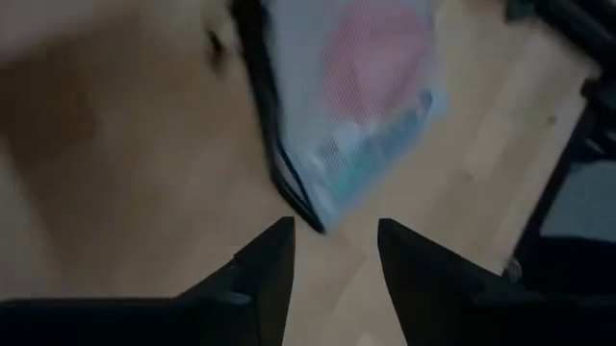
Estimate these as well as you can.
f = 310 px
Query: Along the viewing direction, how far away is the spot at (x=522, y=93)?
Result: 16.3 inches
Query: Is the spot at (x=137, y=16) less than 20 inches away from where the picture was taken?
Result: yes
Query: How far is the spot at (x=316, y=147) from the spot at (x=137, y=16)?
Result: 9.5 inches
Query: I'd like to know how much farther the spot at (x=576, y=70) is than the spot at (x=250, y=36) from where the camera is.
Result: 3.2 inches
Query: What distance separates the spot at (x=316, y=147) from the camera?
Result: 14.0 inches
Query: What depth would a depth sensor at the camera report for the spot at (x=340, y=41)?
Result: 14.6 inches
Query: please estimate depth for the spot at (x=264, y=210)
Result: 13.3 inches
